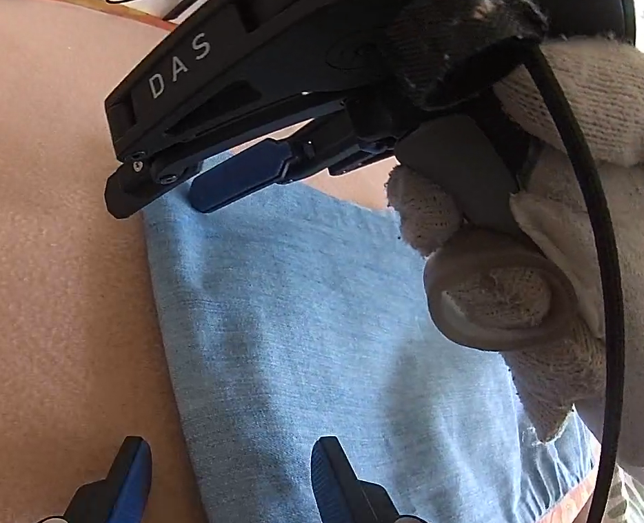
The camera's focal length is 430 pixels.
Which sits closer to the camera, the folded pants at (309, 362) or point (446, 402), in this frame? Answer in a sentence.
The folded pants at (309, 362) are nearer the lens.
Estimate how far from the lens point (547, 490) is. Tell me briefly.
Estimated at 244 mm.
Is point (80, 516) in excess of 100 mm from the lens?
No.
Is point (300, 214) nearer the camera than point (357, 219) is?
Yes.
Distance of point (374, 202) relative to the folded pants at (309, 362)? Tell me briefly.
Looks like 223 mm.
Give the 3D distance separating point (300, 214) and point (503, 475). Tell me briefly.
Estimated: 196 mm.
